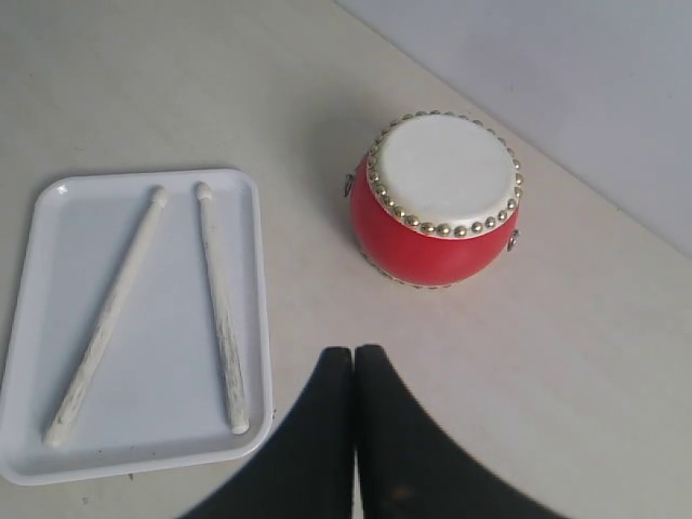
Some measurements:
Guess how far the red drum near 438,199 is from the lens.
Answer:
Around 39.2 centimetres.
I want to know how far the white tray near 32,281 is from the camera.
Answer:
Around 44.1 centimetres.
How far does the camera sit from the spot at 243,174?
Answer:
Around 51.4 centimetres.
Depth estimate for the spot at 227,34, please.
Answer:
Around 62.6 centimetres.
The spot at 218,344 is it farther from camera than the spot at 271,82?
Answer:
No.
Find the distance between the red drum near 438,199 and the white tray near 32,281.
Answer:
Around 33.4 centimetres.
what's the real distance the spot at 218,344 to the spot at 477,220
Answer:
Around 22.5 centimetres.
